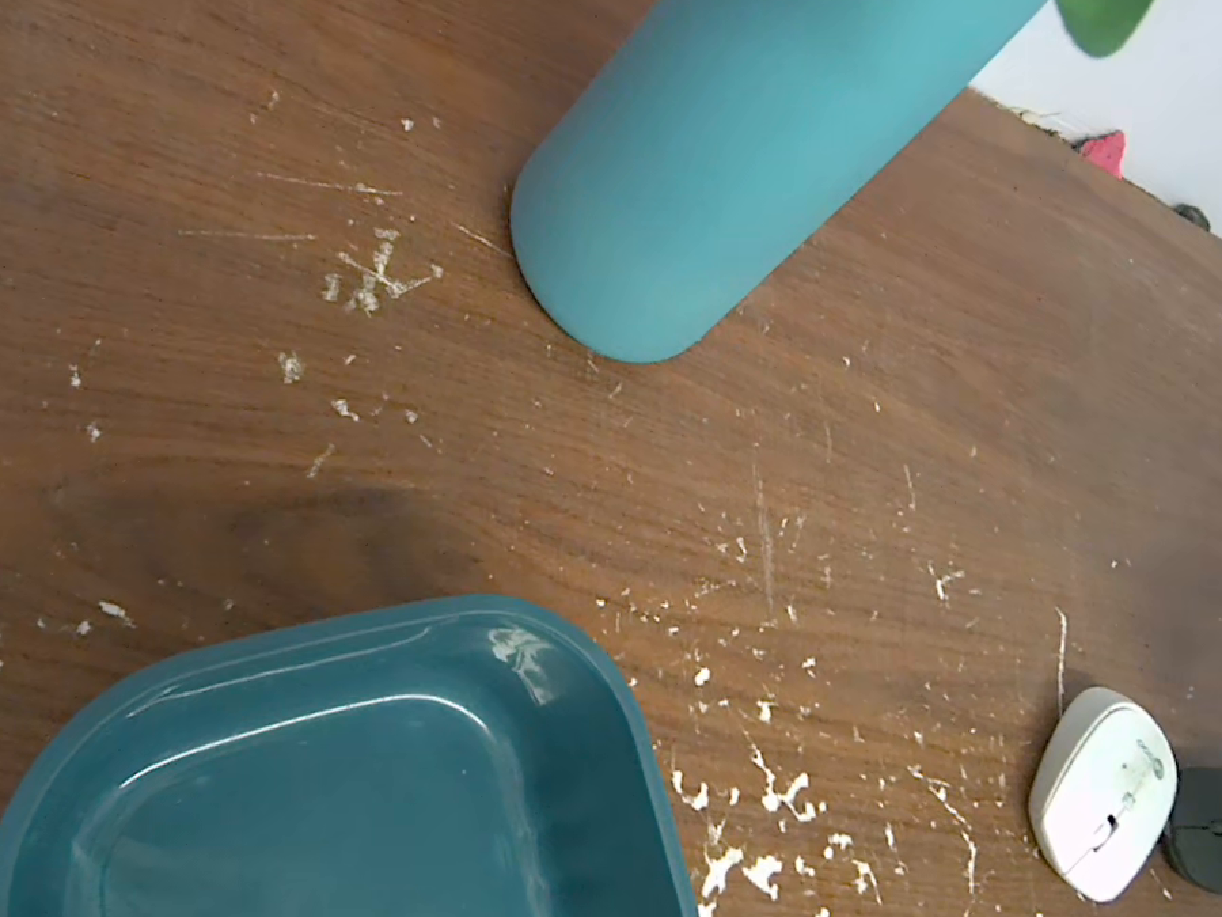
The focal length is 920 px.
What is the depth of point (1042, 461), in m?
0.503
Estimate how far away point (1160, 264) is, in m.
0.642
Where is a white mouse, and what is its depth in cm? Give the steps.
Position in the image: (1103, 784)
Edge pixels: (1057, 871), (1148, 713)
Apparent size = sqrt((1148 - 1057)**2 + (871 - 713)**2) = 182 px
Actual size ~ 8.5 cm
Depth = focal length * actual size / apparent size = 920 * 8.5 / 182 = 43.0 cm
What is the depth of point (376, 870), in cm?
26.8
